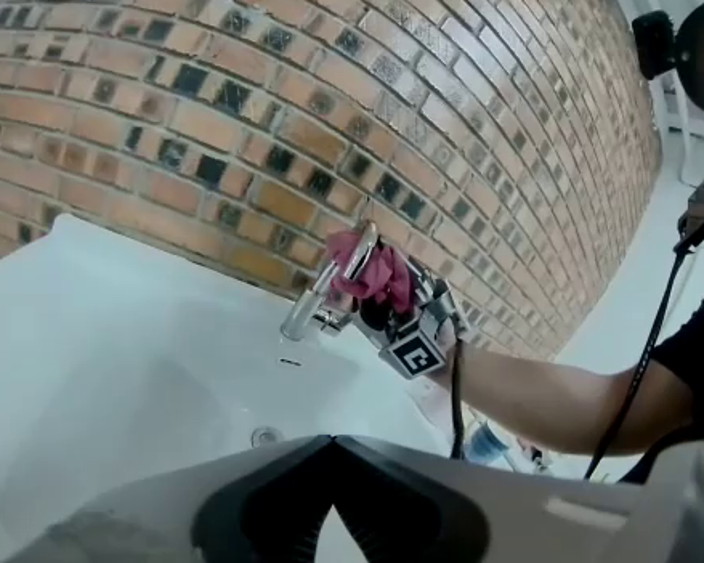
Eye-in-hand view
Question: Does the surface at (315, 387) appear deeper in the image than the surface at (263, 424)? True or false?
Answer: true

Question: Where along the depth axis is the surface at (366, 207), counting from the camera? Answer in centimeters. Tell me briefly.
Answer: Close to 47.2 cm.

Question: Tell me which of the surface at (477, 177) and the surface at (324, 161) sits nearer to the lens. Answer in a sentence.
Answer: The surface at (324, 161) sits closer.

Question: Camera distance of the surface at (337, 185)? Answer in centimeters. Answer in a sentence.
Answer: It's about 43.7 cm away.

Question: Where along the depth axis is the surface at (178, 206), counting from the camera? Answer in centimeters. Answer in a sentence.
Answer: The surface at (178, 206) sits about 35.9 cm away.

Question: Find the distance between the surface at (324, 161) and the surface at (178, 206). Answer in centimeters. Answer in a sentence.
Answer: It comes to 27.0 cm.

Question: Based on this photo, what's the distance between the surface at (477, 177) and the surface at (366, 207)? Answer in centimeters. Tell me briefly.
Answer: Around 26.5 cm.

